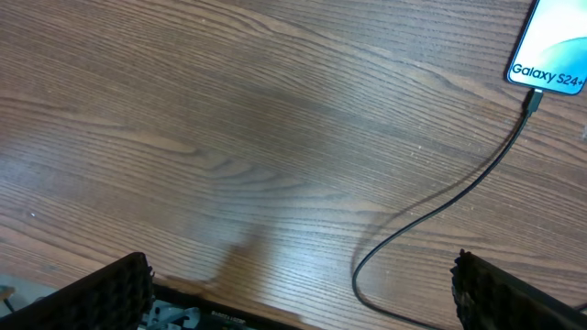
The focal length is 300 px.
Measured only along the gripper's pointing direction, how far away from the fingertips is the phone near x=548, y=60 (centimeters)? The forward offset of the phone near x=548, y=60 from the gripper's fingertips along the approach axis is 24.1 centimeters.
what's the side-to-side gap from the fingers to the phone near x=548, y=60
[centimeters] Measured sideways from the fingers, the position of the phone near x=548, y=60 is 25.5 centimeters to the right.
